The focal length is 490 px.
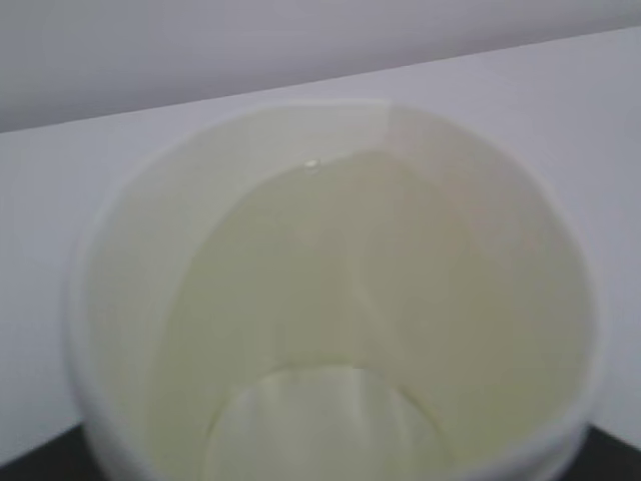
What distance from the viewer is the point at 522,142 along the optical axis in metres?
0.236

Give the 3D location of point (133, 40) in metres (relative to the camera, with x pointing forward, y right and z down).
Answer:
(0.303, -0.114, -0.112)

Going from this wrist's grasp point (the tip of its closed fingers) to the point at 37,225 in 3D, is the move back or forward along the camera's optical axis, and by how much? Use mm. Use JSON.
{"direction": "forward", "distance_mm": 94}

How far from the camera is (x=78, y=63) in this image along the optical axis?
30.5cm

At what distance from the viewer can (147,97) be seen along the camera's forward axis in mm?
328

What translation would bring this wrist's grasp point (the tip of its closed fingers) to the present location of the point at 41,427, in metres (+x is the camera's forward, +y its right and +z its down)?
(0.018, -0.080, 0.025)

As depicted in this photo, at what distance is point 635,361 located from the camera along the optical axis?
0.140 meters

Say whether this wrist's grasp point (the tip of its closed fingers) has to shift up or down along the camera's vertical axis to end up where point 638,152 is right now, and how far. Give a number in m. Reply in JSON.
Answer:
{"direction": "up", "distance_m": 0.063}

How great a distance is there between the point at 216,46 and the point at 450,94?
150 millimetres

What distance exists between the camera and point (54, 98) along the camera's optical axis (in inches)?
12.48

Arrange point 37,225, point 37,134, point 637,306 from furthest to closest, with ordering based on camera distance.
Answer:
point 37,134
point 37,225
point 637,306

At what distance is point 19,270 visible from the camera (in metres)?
0.193

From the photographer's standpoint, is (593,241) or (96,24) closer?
(593,241)

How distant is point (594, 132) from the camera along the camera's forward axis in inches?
9.34

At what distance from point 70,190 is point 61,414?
12.5cm

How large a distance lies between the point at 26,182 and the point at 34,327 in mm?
105

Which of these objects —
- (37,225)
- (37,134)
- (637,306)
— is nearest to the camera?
(637,306)

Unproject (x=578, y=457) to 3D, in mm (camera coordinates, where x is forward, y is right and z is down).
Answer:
(65, 34, 30)

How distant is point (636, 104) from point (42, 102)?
1.132 feet

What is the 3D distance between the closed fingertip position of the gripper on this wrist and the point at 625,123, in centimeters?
20.6

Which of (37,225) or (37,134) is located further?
(37,134)

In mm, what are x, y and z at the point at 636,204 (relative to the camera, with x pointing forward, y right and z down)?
(193, 123, -7)

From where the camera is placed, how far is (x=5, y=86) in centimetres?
30.5

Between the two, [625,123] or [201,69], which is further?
[201,69]

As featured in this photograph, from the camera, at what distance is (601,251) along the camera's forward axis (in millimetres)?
175

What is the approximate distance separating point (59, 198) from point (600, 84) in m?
0.289

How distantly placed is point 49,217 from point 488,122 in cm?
21.4
